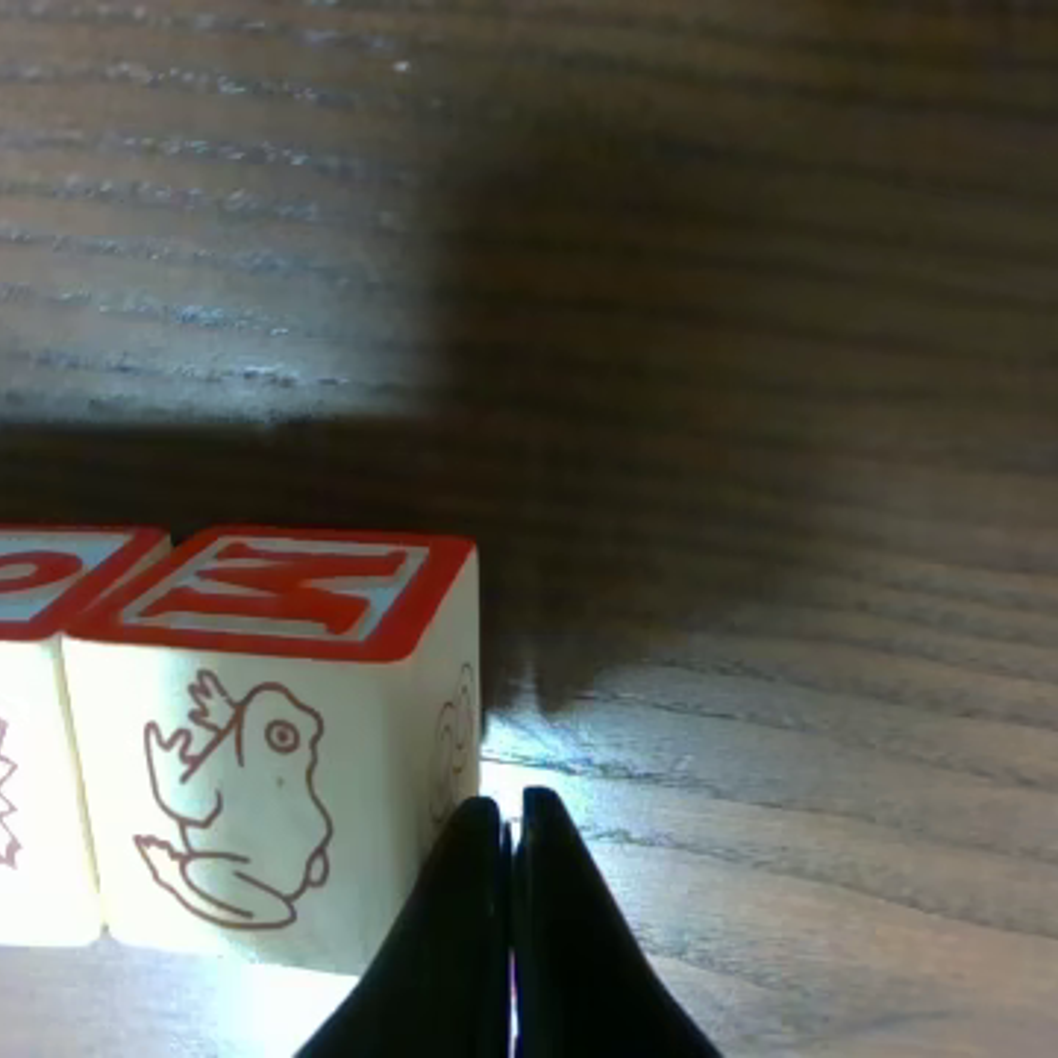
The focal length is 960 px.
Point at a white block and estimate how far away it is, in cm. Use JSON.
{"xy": [274, 662], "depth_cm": 7.6}
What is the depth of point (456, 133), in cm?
9.0
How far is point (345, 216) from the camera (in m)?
0.093
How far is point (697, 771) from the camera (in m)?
0.110
